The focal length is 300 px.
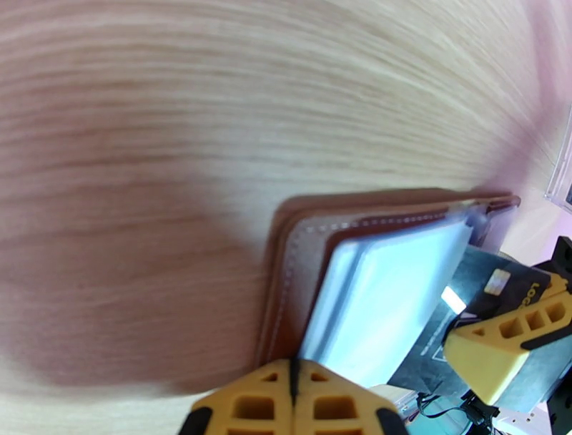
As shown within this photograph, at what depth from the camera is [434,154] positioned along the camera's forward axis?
0.08 m

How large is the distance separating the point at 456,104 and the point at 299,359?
9.0 cm

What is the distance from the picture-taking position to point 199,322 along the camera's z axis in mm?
66

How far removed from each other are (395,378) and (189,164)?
5.53 inches

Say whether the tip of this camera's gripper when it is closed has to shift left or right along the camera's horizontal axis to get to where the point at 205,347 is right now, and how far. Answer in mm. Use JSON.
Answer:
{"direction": "left", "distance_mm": 24}

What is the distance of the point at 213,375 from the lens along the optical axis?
0.266ft

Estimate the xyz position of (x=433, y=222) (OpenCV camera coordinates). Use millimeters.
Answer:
(46, 0, 87)

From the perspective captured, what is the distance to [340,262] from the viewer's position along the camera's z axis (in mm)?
73

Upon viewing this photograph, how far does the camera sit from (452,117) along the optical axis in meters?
0.07

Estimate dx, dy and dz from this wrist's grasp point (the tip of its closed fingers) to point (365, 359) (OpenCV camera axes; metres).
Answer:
(0.028, 0.005, 0.016)

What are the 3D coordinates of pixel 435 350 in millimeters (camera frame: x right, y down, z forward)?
(68, 59, 118)

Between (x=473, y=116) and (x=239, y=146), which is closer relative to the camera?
(x=239, y=146)

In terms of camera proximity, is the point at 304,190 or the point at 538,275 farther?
the point at 538,275

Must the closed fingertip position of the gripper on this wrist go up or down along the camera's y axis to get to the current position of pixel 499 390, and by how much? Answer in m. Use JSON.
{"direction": "down", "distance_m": 0.019}

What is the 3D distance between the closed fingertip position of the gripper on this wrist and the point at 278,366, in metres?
0.01

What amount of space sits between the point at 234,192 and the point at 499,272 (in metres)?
0.11

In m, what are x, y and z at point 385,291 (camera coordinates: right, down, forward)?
(0.030, 0.021, 0.088)

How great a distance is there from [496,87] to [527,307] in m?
0.09

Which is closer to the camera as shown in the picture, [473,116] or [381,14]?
[381,14]

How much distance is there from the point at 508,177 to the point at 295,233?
0.415 feet

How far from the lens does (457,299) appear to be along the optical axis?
0.353ft

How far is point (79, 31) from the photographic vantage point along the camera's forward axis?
0.03 meters

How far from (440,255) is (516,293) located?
0.05 metres

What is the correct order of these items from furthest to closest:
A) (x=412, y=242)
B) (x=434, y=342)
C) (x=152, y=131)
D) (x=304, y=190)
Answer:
(x=434, y=342) → (x=412, y=242) → (x=304, y=190) → (x=152, y=131)

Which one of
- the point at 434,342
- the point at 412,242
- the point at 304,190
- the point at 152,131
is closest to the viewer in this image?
the point at 152,131

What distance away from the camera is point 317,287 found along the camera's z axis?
75 millimetres

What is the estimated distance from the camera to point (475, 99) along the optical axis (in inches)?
2.91
